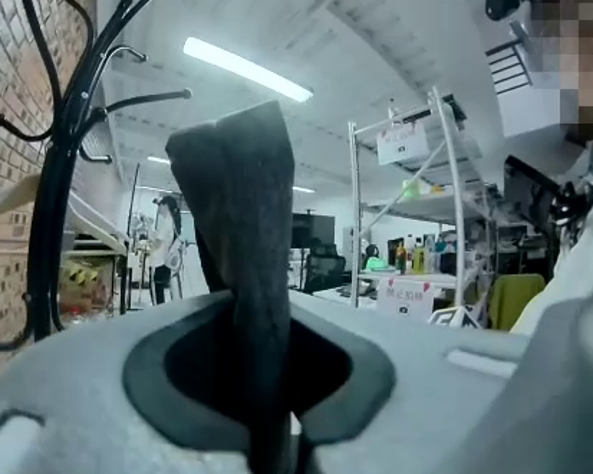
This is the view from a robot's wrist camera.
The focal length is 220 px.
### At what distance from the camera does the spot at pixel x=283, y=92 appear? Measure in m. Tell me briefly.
Roughly 1.59 m.

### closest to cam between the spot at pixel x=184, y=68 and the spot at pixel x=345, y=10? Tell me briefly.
Looks like the spot at pixel x=345, y=10.

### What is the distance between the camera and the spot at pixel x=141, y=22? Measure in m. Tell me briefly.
It's about 0.93 m away.

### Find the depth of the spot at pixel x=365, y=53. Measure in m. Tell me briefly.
Approximately 1.39 m.

